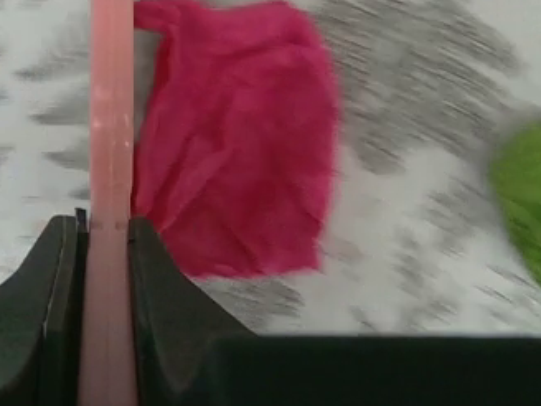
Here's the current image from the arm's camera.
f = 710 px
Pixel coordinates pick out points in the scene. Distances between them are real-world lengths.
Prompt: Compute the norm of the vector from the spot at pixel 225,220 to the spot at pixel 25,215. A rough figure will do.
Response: roughly 0.12 meters

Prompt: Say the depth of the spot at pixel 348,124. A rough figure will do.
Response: roughly 0.23 meters

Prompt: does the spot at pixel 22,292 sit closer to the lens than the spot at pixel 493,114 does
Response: yes

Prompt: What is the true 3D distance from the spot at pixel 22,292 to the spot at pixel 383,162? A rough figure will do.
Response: roughly 0.16 meters

